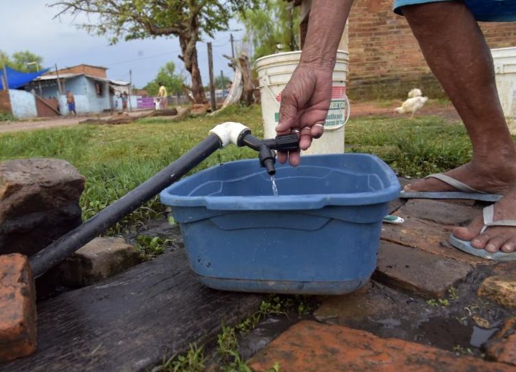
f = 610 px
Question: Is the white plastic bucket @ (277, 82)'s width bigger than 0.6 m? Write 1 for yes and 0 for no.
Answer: 0

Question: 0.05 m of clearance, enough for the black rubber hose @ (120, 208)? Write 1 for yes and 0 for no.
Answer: 1

